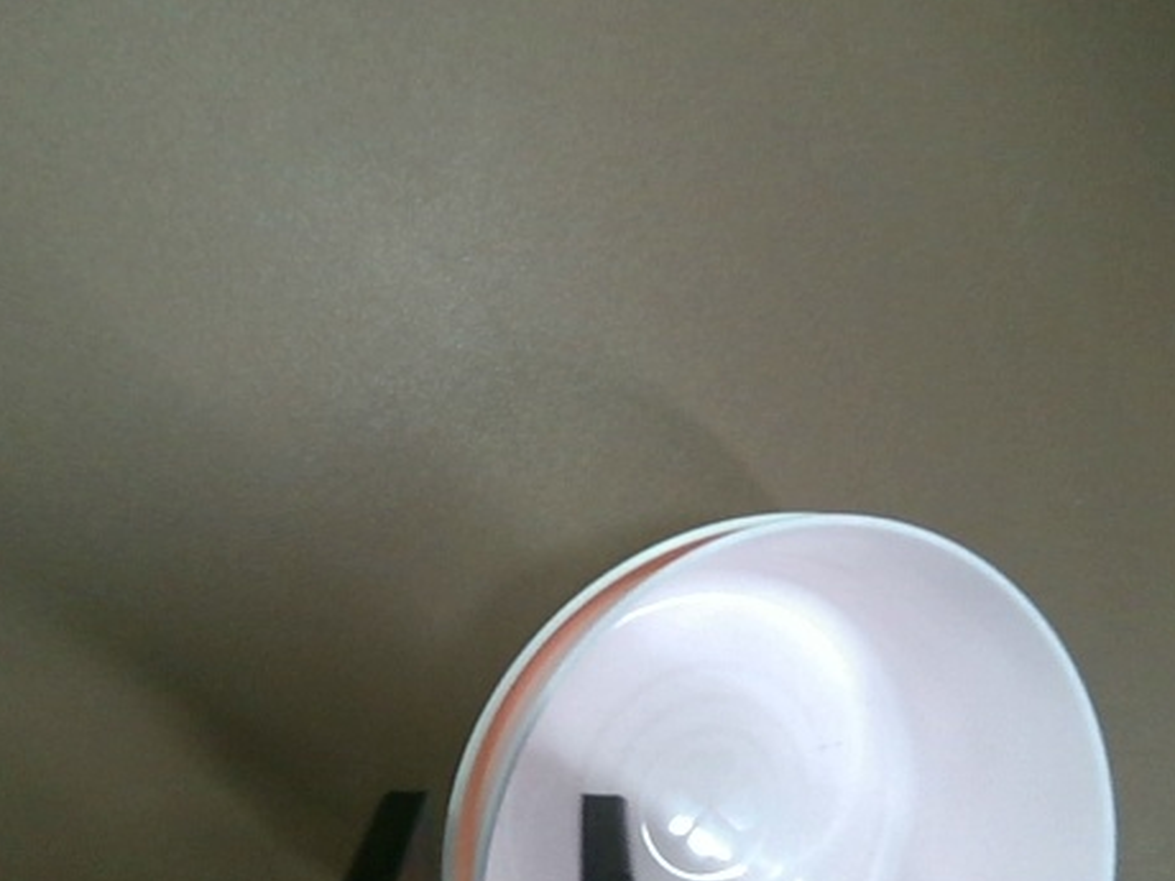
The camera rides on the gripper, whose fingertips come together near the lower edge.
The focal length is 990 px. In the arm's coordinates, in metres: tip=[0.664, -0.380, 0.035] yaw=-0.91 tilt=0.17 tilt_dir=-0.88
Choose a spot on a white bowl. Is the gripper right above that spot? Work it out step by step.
White bowl: at (476, 836)
Going straight down, the gripper lands at: (502, 852)
Error right in the image ≈ -0.004 m
Error up in the image ≈ 0.004 m
Image right, in the arm's axes = (cos(yaw), sin(yaw)) = (cos(-0.91), sin(-0.91)) = (0.614, -0.790)
Image up, in the arm's axes = (-sin(yaw), cos(yaw)) = (0.790, 0.614)
Move = error right * image right + error up * image up = -0.004 * (0.614, -0.790) + 0.004 * (0.790, 0.614) = (0.001, 0.006) m
Target = tip + move = (0.664, -0.380) + (0.001, 0.006) = (0.665, -0.374) m
Distance to move = sqrt(0.001^2 + 0.006^2) = 0.006 m
Lined up (within 0.02 m)? 0.006 < 0.02, so yes
